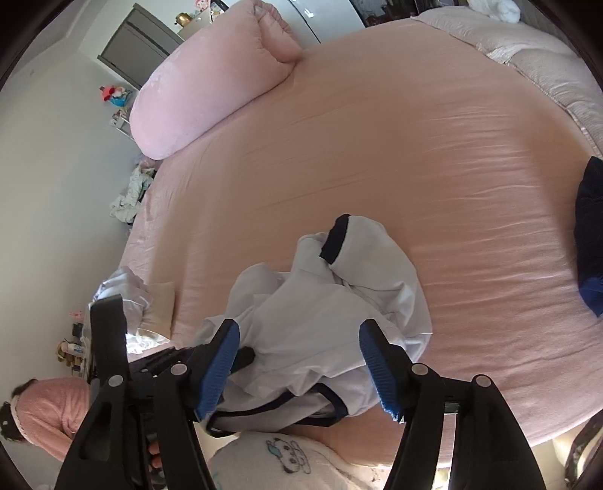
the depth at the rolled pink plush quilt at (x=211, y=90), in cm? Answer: 61.9 centimeters
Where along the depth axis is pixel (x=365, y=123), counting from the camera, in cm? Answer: 35.4 centimeters
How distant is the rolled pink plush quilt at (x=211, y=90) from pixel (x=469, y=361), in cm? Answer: 96.5 centimeters
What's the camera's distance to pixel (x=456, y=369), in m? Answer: 0.162 meters
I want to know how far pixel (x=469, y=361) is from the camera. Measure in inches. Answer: 6.2 inches
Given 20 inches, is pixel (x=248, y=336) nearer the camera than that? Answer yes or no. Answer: yes
